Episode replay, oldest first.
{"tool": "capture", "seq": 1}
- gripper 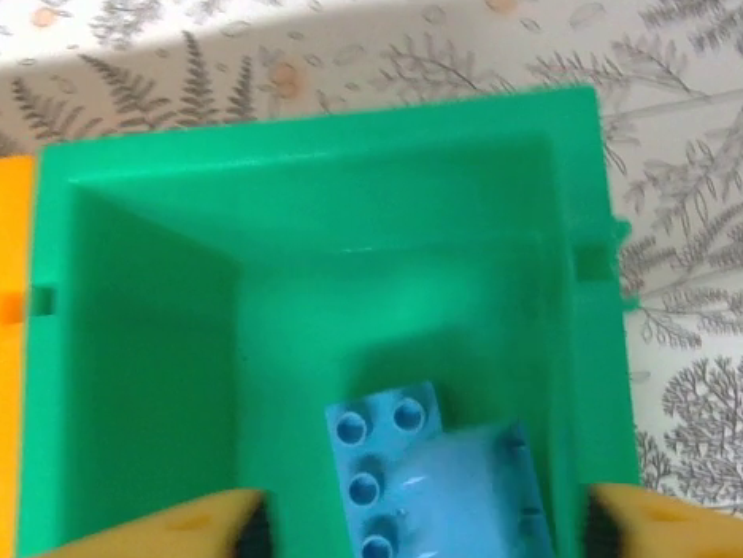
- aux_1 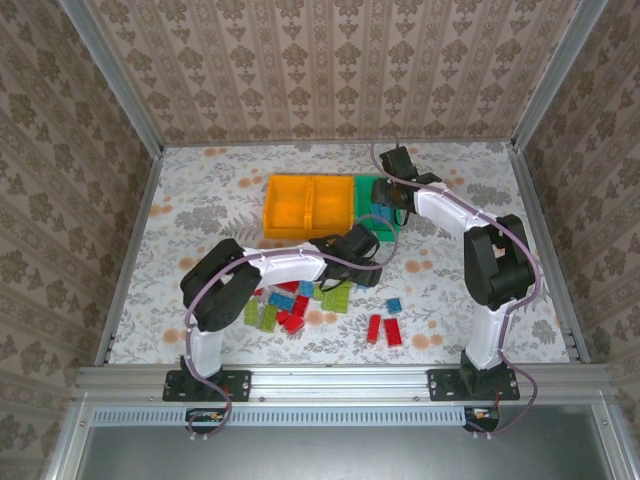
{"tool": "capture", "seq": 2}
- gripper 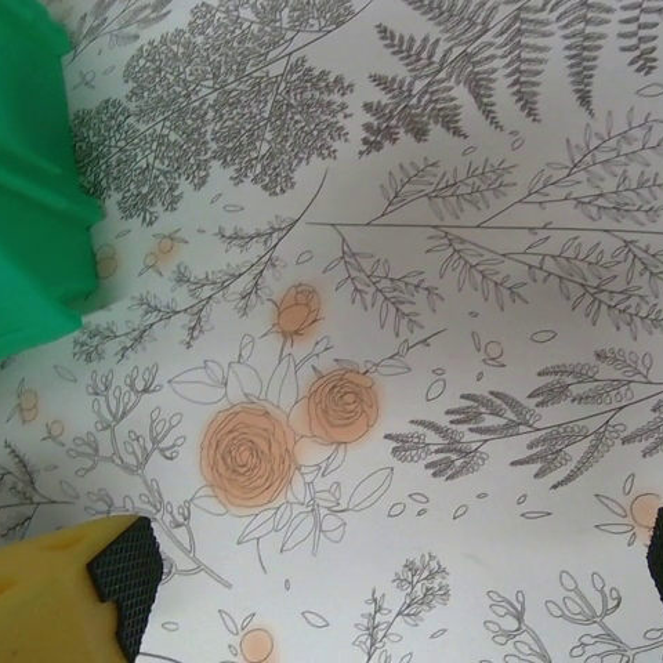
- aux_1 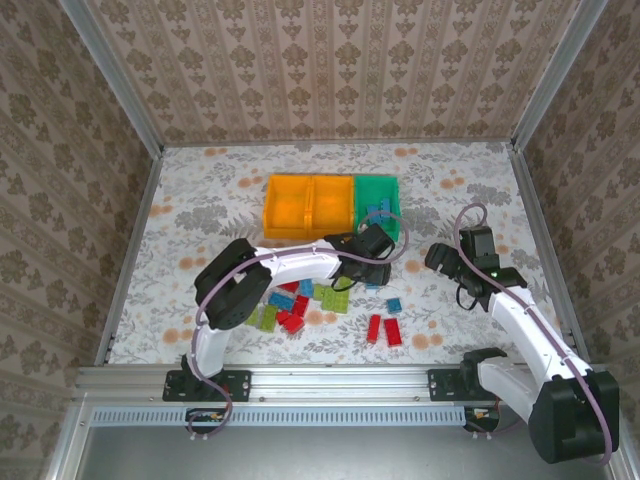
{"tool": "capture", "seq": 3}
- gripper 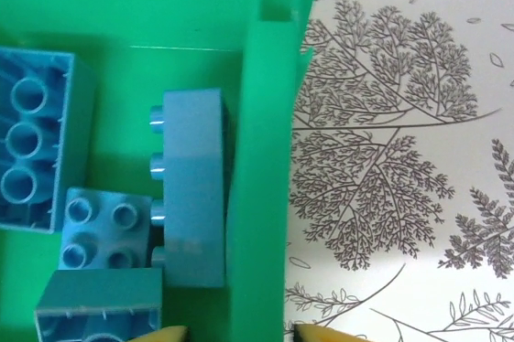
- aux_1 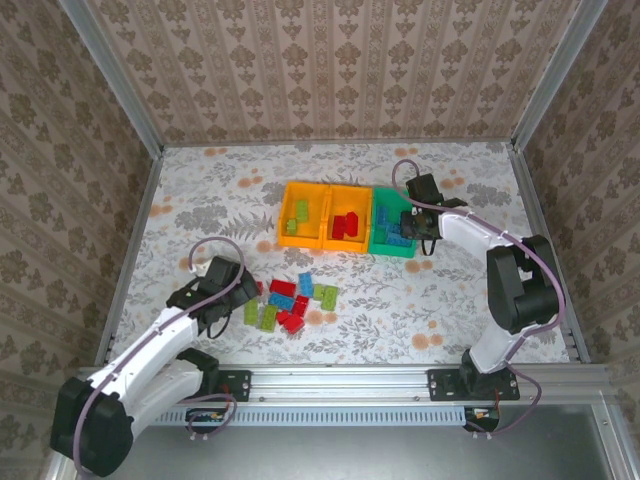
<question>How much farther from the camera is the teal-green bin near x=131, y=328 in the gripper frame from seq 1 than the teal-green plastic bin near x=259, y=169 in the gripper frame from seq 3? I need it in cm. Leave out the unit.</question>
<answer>7.9</answer>
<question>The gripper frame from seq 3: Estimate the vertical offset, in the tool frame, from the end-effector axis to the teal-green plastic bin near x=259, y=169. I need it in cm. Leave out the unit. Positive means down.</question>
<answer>-4.9</answer>
